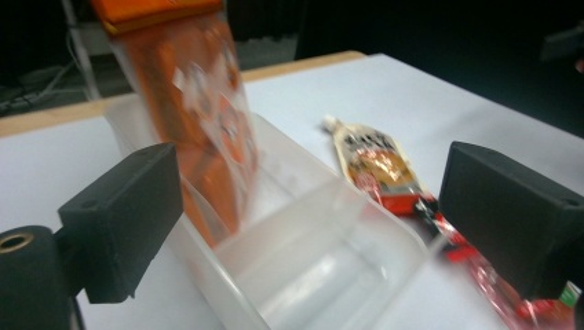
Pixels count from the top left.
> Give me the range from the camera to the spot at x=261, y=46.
2559 mm
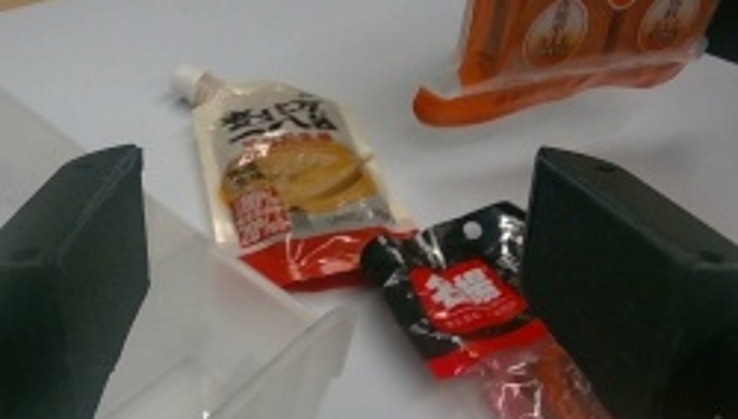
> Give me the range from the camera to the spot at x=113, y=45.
402 mm
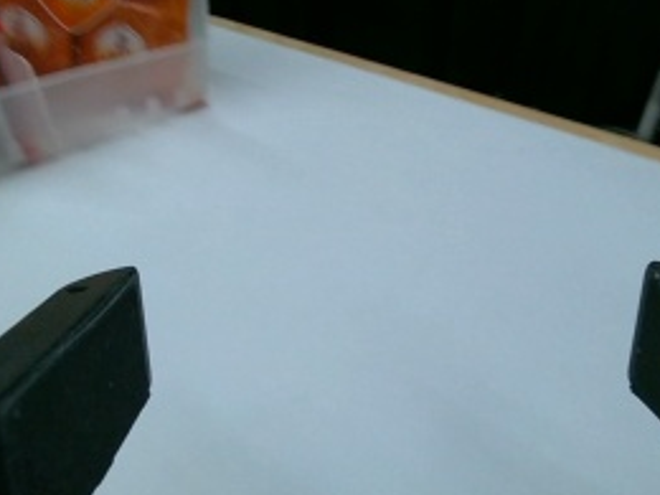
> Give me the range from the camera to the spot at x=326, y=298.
256 mm
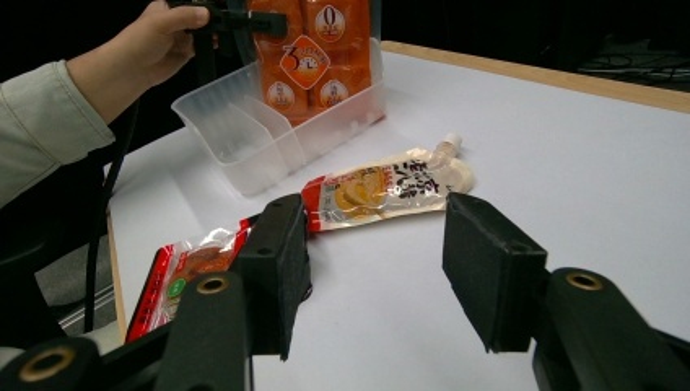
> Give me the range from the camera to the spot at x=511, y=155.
340 mm
